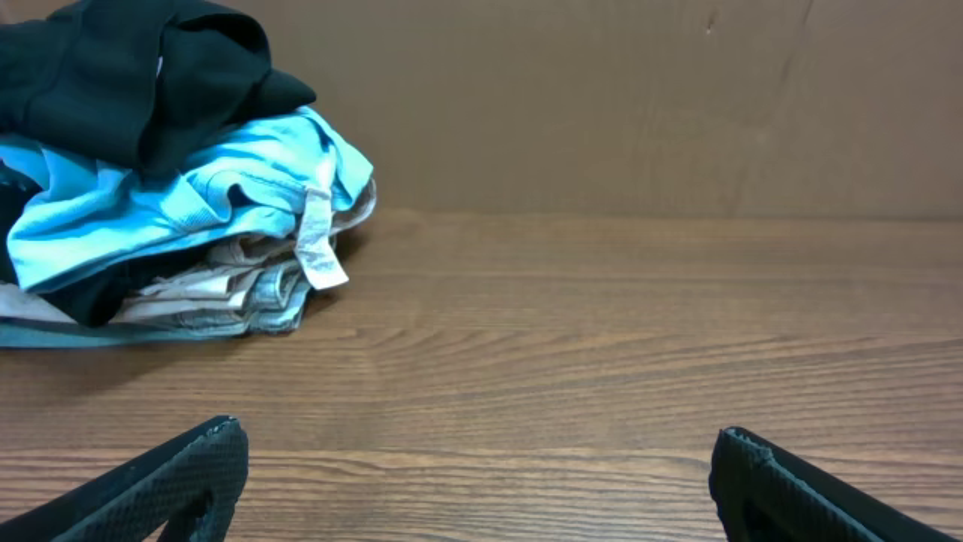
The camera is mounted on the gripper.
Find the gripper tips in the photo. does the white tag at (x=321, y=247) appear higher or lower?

Higher

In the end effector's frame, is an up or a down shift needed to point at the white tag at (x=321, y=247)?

Down

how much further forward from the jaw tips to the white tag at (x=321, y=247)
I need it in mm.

Approximately 276 millimeters

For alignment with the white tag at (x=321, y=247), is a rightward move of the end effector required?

No

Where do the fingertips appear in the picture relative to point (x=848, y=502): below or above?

Above

